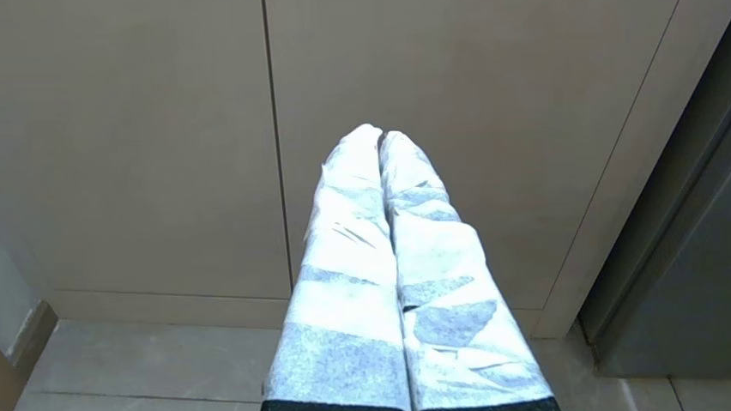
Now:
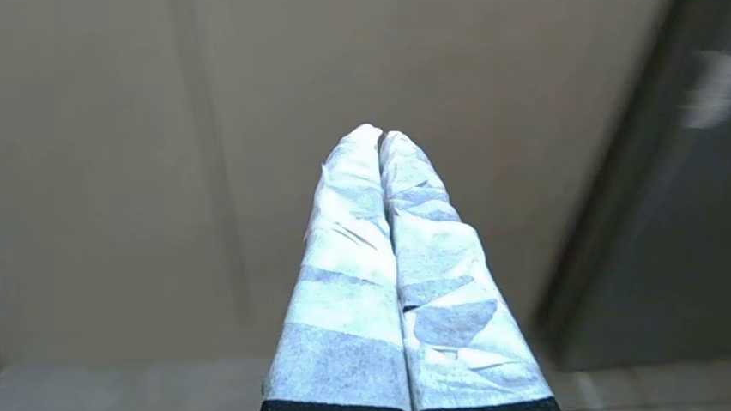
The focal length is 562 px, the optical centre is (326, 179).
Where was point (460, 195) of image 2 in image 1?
[510, 187]
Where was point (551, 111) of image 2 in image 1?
[609, 107]
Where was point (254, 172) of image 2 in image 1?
[310, 151]
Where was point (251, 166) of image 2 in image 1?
[308, 145]
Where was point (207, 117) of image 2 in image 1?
[270, 95]
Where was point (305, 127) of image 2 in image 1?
[363, 109]
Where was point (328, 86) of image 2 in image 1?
[388, 70]
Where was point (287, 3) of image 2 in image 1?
out of view
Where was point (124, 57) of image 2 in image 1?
[198, 33]
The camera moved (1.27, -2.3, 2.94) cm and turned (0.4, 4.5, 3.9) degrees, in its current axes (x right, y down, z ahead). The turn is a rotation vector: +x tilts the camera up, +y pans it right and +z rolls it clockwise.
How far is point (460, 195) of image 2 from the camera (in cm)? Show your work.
In image 1: (510, 187)
Lens distortion: small
Without the rotation = (510, 187) rotated by (-0.4, -4.5, -3.9) degrees = (463, 180)
Shift in y = 180 − 195 = -15 px
Pixels from centre = 180 − 179 = 1 px
Depth = (focal length × move down − pixels from centre × move ahead) / shift = (562 × (-2.3) − 1 × 2.94) / (-15) = (-1292.6 − 2.94) / (-15) = -1295.54 / (-15) = 86.4 cm
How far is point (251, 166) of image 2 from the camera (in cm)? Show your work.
In image 1: (308, 145)
Lens distortion: small
Without the rotation = (308, 145) rotated by (-0.4, -4.5, -3.9) degrees = (262, 152)
Shift in y = 152 − 166 = -14 px
Pixels from centre = 152 − 179 = -27 px
Depth = (focal length × move down − pixels from centre × move ahead) / shift = (562 × (-2.3) − (-27) × 2.94) / (-14) = (-1292.6 − (-79.38)) / (-14) = -1213.22 / (-14) = 86.7 cm
